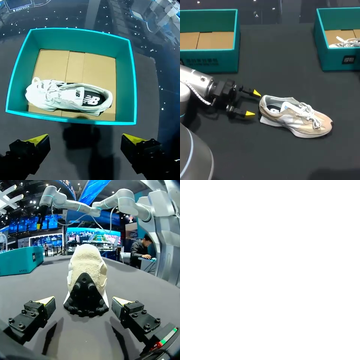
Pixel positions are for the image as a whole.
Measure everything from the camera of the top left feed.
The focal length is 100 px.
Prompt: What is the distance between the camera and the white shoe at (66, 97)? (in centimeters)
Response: 27.9

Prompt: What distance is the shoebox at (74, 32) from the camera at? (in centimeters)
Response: 28.8

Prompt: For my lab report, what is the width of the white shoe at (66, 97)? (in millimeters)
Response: 76

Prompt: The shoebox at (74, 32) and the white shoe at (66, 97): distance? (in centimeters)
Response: 22.9

